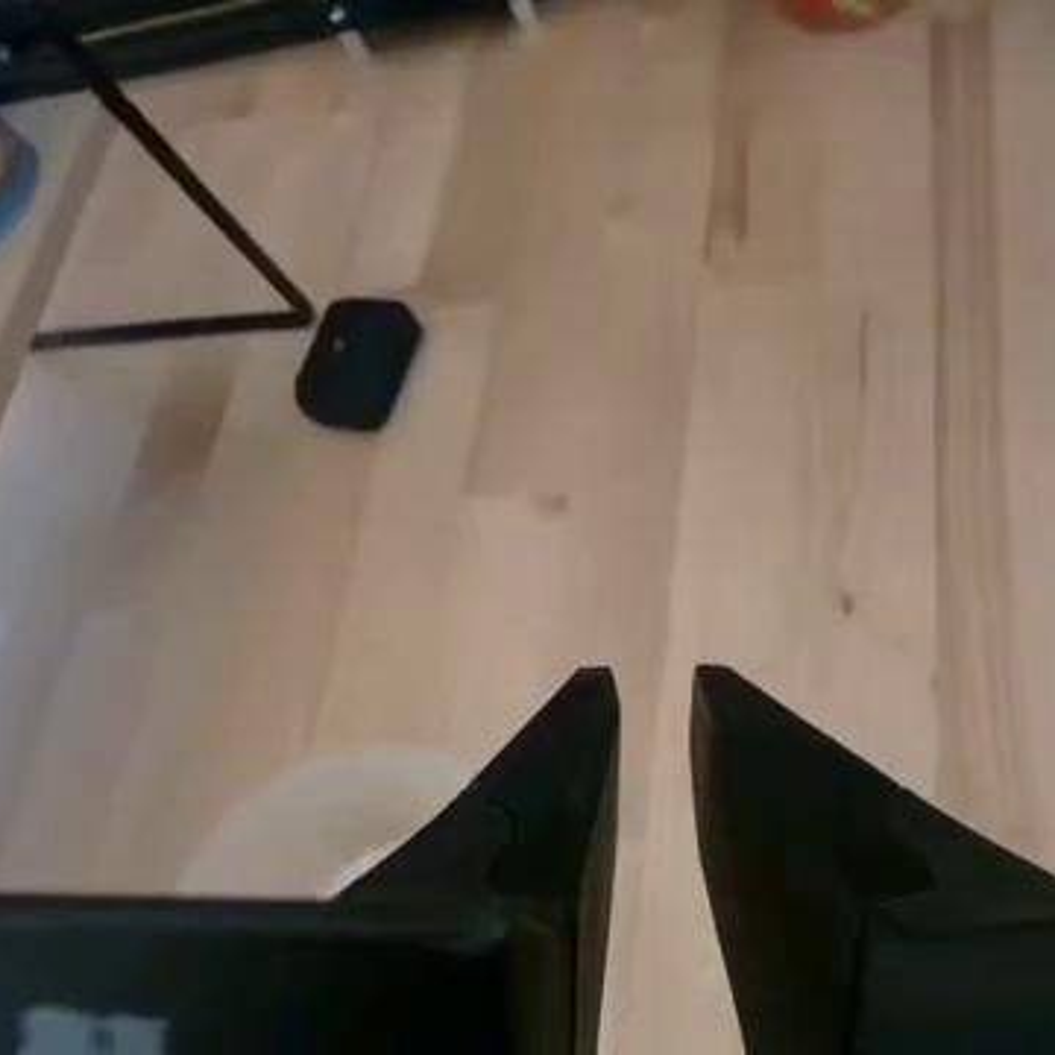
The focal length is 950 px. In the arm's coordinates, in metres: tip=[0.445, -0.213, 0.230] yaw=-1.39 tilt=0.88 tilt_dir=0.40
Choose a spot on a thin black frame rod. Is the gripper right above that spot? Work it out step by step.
Thin black frame rod: at (262, 320)
Spot straight below the gripper: (778, 927)
Gap right in the picture ≈ -0.230 m
Gap up in the picture ≈ 0.299 m
Picture right, in the arm's axes = (cos(yaw), sin(yaw)) = (cos(-1.39), sin(-1.39)) = (0.180, -0.984)
Picture up, in the arm's axes = (-sin(yaw), cos(yaw)) = (0.984, 0.180)
Move = gap right * picture right + gap up * picture up = -0.230 * (0.180, -0.984) + 0.299 * (0.984, 0.180) = (0.253, 0.280) m
Target = tip + move = (0.445, -0.213) + (0.253, 0.280) = (0.698, 0.067) m
Length of the move = sqrt(0.253^2 + 0.280^2) = 0.377 m
Lined up (within 0.02 m)? 0.377 >= 0.02, so no
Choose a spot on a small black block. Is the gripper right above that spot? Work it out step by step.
Small black block: at (364, 341)
Spot straight below the gripper: (778, 927)
Gap right in the picture ≈ -0.156 m
Gap up in the picture ≈ 0.251 m
Picture right, in the arm's axes = (cos(yaw), sin(yaw)) = (cos(-1.39), sin(-1.39)) = (0.180, -0.984)
Picture up, in the arm's axes = (-sin(yaw), cos(yaw)) = (0.984, 0.180)
Move = gap right * picture right + gap up * picture up = -0.156 * (0.180, -0.984) + 0.251 * (0.984, 0.180) = (0.219, 0.199) m
Target = tip + move = (0.445, -0.213) + (0.219, 0.199) = (0.664, -0.014) m
Length of the move = sqrt(0.219^2 + 0.199^2) = 0.296 m
Lined up (within 0.02 m)? 0.296 >= 0.02, so no
